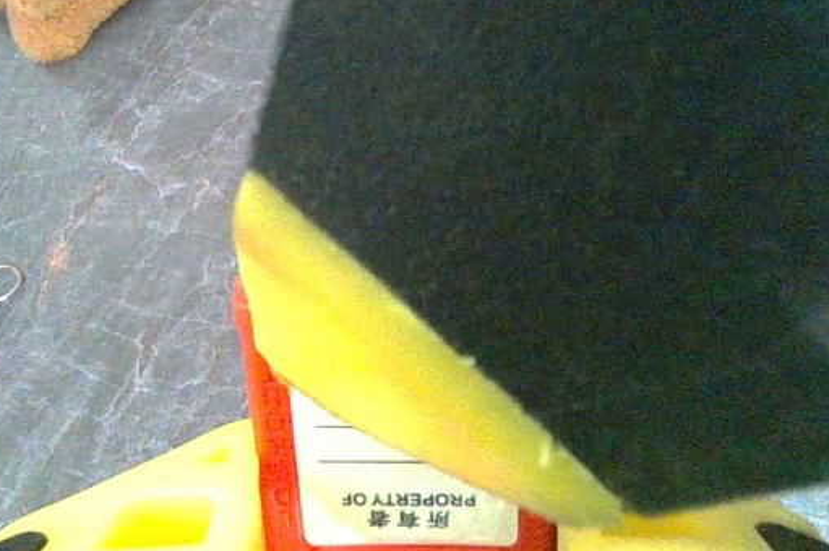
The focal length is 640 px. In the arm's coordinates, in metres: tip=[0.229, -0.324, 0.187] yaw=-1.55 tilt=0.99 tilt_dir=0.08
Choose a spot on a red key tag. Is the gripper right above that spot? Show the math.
Red key tag: pixel (401, 508)
Going straight down, the gripper lands at: (417, 453)
Offset right in the picture ≈ 0.001 m
Offset up in the picture ≈ -0.010 m
Picture right, in the arm's axes = (cos(yaw), sin(yaw)) = (cos(-1.55), sin(-1.55)) = (0.021, -1.000)
Picture up, in the arm's axes = (-sin(yaw), cos(yaw)) = (1.000, 0.021)
Move = offset right · picture right + offset up · picture up = 0.001 · (0.021, -1.000) + (-0.010) · (1.000, 0.021) = (-0.010, -0.001) m
Target = tip + move = (0.229, -0.324) + (-0.010, -0.001) = (0.219, -0.325) m
Length of the move = √((-0.010)² + (-0.001)²) = 0.010 m
Lined up (within 0.02 m)? 0.010 < 0.02, so yes
